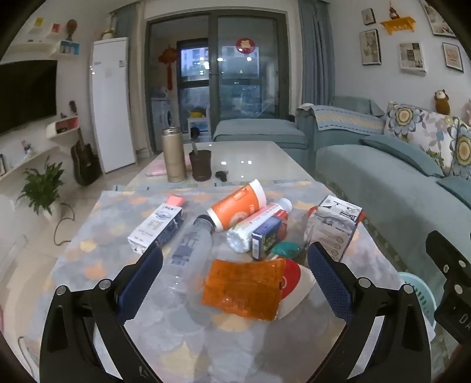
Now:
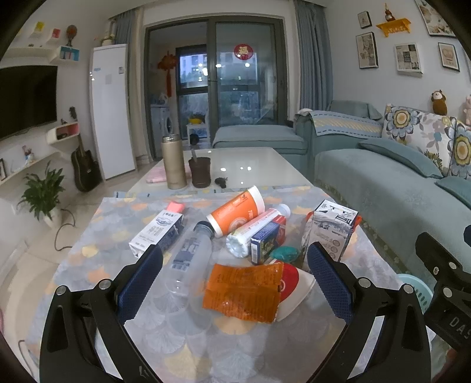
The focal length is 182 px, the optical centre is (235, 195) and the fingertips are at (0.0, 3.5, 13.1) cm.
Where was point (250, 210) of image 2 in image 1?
[251, 204]
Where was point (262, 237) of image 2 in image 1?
[264, 232]
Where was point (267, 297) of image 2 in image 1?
[268, 295]
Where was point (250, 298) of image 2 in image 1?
[251, 295]
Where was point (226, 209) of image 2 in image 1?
[227, 203]
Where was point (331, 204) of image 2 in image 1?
[335, 199]
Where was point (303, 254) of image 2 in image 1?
[305, 250]
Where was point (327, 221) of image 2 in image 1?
[331, 217]
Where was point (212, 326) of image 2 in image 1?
[210, 323]
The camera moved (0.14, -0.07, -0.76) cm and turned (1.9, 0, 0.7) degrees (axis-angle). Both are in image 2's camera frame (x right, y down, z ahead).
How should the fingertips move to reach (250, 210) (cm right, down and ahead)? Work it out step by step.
Same point in image 1: (251, 204)
Lens distortion: small
With the camera's turn undone = (251, 204) rotated by (-1.9, 0, -0.7) degrees = (251, 210)
Disparity in x = 251 - 250 = 1 px, too small to triangulate
Depth ≈ 36.8 cm
Right of the camera = (x - centre x) * depth / focal length = (250 - 235) * 36.8 / 182 = 3.0 cm
Down from the camera = (y - centre y) * depth / focal length = (210 - 195) * 36.8 / 182 = 3.0 cm
Offset = (right, down, depth) - fingertips = (3.0, 3.0, 36.8) - (0.0, 3.5, 13.1) = (3.0, -0.5, 23.7) cm
Between the fingers? no
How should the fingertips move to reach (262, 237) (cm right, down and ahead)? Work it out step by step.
Same point in image 1: (264, 232)
Lens distortion: small
With the camera's turn undone = (264, 232) rotated by (-1.9, 0, -0.7) degrees = (265, 238)
Disparity in x = 265 - 262 = 3 px, too small to triangulate
Depth ≈ 28.3 cm
Right of the camera = (x - centre x) * depth / focal length = (262 - 235) * 28.3 / 182 = 4.2 cm
Down from the camera = (y - centre y) * depth / focal length = (237 - 195) * 28.3 / 182 = 6.5 cm
Offset = (right, down, depth) - fingertips = (4.2, 6.5, 28.3) - (0.0, 3.5, 13.1) = (4.2, 3.0, 15.2) cm
Between the fingers? no
